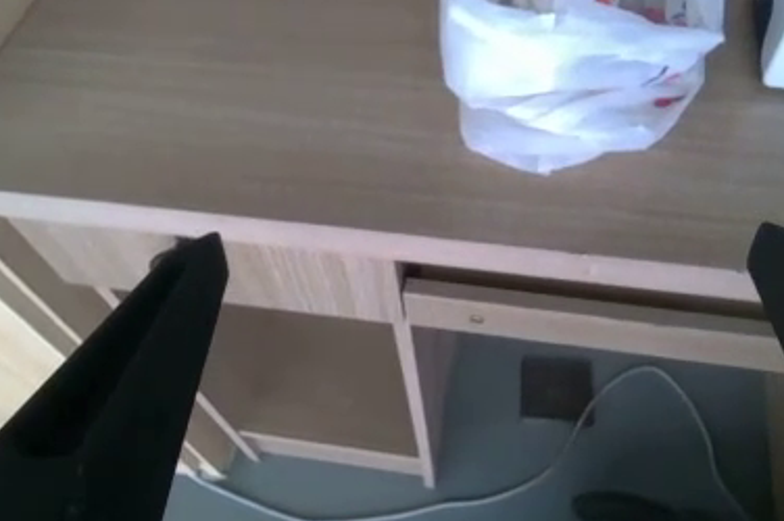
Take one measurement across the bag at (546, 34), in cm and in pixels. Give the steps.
Physical size ≈ 15.8 cm
Opposite edges: (441, 34), (722, 34)
Apparent size = 722 − 441 = 281 px
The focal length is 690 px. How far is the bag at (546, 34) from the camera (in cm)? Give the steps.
Depth = focal length × physical size ÷ apparent size = 690 × 15.8 ÷ 281 = 38.8 cm
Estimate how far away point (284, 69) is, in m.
0.48
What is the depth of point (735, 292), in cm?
39.4
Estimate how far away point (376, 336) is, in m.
1.02
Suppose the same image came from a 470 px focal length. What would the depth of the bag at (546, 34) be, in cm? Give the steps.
Depth = focal length × physical size ÷ apparent size = 470 × 15.8 ÷ 281 = 26.4 cm
